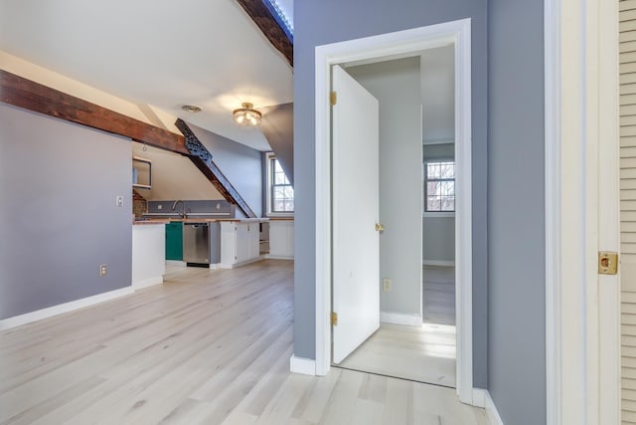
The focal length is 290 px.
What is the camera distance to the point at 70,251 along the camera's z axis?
3.08 m

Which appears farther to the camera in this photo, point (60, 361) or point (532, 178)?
point (60, 361)

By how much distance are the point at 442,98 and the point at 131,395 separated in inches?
165

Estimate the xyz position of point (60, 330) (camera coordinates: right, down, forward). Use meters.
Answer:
(-2.24, 1.03, 2.51)

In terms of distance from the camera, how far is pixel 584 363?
0.75 m

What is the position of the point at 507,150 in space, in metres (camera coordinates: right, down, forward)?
(0.80, -0.26, 1.23)

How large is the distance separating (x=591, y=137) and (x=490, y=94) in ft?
2.75

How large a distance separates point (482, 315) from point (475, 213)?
1.76ft

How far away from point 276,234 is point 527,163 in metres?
5.60

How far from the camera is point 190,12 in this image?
84.7 inches

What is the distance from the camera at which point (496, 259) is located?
138 cm

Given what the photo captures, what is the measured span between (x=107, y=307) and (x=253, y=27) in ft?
10.5

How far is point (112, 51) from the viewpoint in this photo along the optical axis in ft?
8.73

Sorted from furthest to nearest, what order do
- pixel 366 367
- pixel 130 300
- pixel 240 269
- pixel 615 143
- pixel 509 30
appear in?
pixel 240 269
pixel 130 300
pixel 366 367
pixel 509 30
pixel 615 143

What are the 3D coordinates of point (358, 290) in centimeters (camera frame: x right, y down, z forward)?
(30, 58, 215)

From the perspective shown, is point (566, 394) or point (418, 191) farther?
point (418, 191)

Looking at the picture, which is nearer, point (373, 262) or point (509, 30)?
point (509, 30)

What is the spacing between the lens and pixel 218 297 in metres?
3.50

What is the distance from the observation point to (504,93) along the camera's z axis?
1251 mm

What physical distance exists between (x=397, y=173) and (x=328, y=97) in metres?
1.22

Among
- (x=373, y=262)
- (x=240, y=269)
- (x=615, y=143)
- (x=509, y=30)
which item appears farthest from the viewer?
(x=240, y=269)

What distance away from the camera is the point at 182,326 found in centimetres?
258

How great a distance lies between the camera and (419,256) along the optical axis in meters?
2.71
